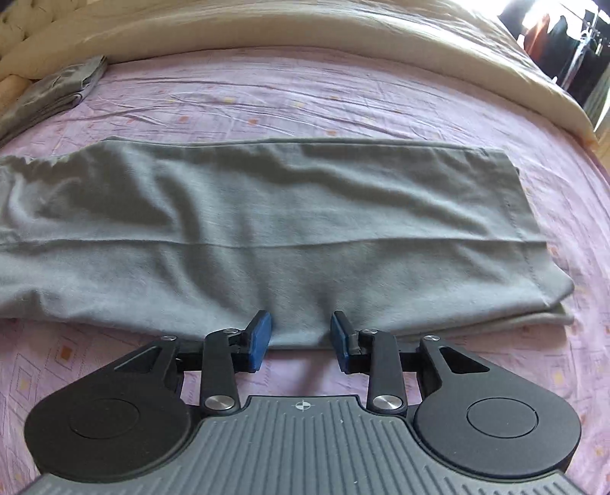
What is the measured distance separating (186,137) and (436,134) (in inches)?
10.69

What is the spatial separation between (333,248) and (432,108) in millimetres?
283

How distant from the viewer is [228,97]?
0.297m

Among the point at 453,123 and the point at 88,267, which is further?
the point at 453,123

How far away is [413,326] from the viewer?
155mm

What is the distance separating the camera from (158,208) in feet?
0.627

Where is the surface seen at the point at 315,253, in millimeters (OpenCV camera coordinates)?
(9, 0, 180)

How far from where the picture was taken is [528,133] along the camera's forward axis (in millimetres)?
333

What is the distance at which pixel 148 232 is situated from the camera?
180 millimetres

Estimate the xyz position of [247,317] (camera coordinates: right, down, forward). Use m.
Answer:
(-0.031, 0.037, 0.156)

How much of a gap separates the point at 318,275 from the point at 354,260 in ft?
0.086

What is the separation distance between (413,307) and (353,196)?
0.315ft

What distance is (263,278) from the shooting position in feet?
0.551

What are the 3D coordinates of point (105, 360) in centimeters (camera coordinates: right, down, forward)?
(-12.1, 6.6, 13.4)

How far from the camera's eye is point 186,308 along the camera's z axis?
15.4 cm

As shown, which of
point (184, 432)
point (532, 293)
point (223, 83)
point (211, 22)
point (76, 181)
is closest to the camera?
point (184, 432)

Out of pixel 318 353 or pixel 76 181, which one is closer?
pixel 318 353

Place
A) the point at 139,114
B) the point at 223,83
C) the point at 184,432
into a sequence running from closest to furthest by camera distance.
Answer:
the point at 184,432 < the point at 139,114 < the point at 223,83

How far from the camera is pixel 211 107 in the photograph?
284 mm

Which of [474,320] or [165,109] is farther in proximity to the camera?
[165,109]

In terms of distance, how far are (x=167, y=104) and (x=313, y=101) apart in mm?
184

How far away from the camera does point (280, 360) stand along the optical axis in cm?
14.6

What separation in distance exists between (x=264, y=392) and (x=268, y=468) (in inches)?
4.10
